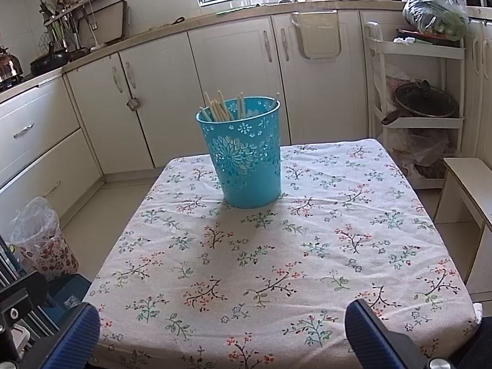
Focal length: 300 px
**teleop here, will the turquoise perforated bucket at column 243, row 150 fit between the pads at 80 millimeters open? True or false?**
False

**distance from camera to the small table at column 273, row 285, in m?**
Roughly 0.359 meters from the viewpoint.

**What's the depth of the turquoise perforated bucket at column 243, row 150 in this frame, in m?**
Estimated at 0.436 meters.

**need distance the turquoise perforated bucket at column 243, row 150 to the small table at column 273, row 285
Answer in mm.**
About 200 millimeters.

